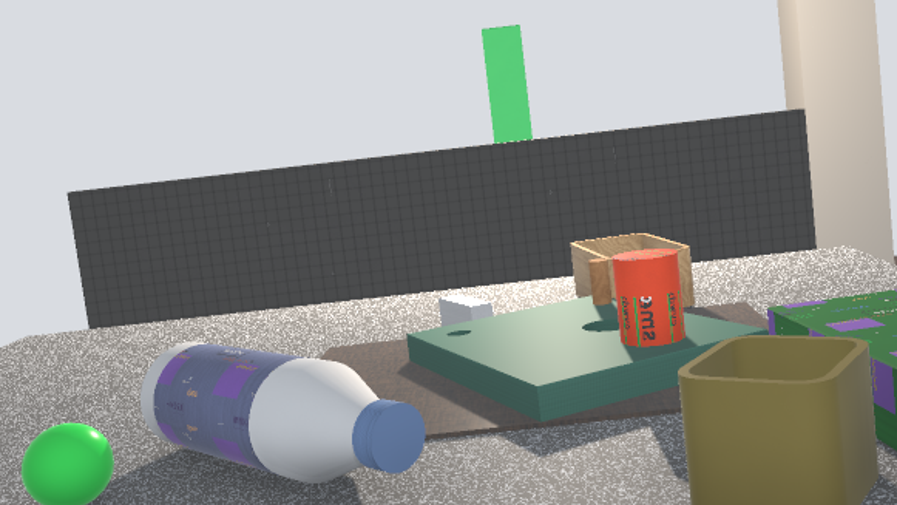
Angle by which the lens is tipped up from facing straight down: 83°
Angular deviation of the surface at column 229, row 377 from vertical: 50°
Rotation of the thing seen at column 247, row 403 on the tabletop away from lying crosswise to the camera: 47°
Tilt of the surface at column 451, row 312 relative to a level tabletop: 90°
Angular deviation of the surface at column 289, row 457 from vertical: 18°
